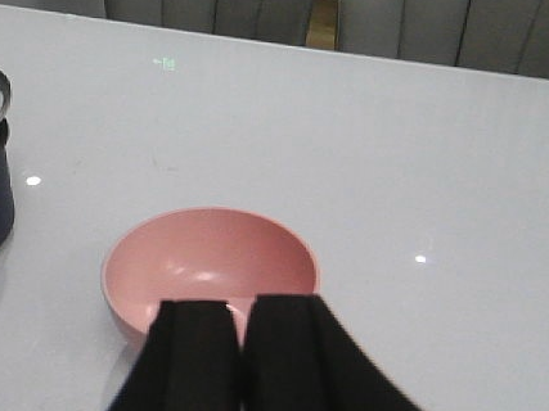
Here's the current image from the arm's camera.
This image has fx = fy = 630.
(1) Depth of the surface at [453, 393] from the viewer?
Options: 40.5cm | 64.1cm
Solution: 40.5cm
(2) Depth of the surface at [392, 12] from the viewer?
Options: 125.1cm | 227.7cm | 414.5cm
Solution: 125.1cm
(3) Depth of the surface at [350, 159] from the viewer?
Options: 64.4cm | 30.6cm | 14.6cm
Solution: 64.4cm
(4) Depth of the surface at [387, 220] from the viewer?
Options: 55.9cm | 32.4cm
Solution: 55.9cm
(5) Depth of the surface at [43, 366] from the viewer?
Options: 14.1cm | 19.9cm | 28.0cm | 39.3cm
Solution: 39.3cm
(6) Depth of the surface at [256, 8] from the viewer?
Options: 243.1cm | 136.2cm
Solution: 136.2cm
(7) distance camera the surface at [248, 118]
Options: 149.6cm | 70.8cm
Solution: 70.8cm
